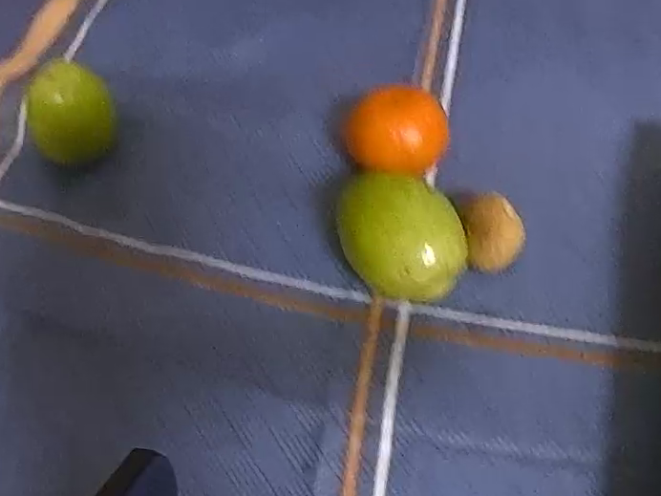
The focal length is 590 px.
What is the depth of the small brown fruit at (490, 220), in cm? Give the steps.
True size ~ 2.8 cm
Endpoints: (484, 193), (502, 269)
Apparent size = sqrt((502 - 484)**2 + (269 - 193)**2) = 78 px
Distance from the camera = focal length * true size / apparent size = 590 * 2.8 / 78 = 21.2 cm
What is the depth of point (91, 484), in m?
0.171
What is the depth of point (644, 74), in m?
0.254
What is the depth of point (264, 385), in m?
0.190
